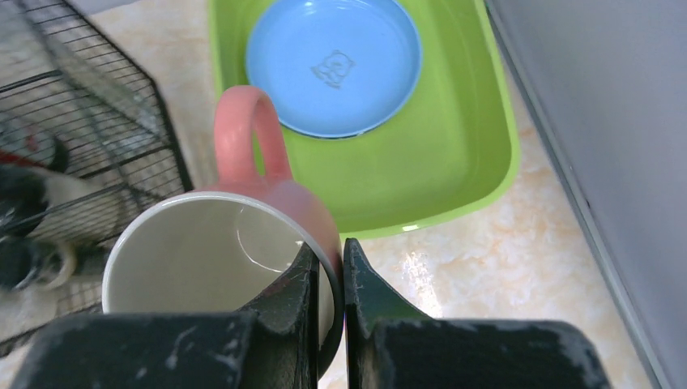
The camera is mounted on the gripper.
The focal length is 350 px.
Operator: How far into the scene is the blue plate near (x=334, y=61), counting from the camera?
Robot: approximately 424 millimetres
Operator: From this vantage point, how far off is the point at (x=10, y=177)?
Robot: approximately 266 millimetres
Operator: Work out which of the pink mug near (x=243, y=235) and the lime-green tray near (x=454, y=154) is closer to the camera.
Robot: the pink mug
